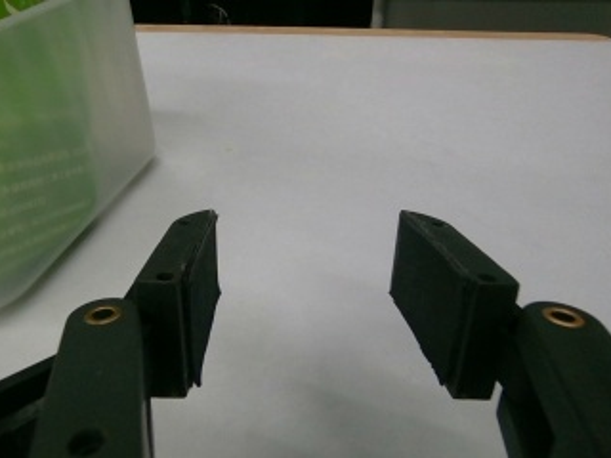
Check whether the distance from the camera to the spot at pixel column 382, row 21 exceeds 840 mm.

Yes.

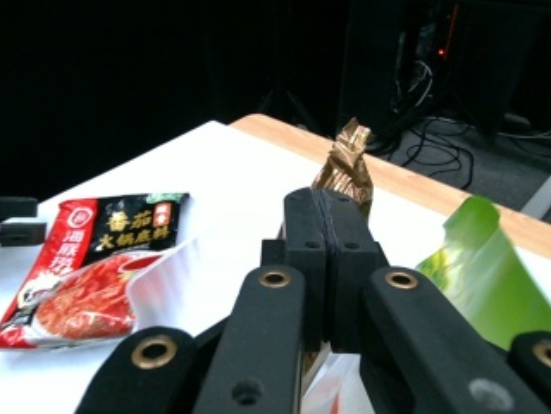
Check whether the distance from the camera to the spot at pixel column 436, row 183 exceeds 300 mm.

Yes.

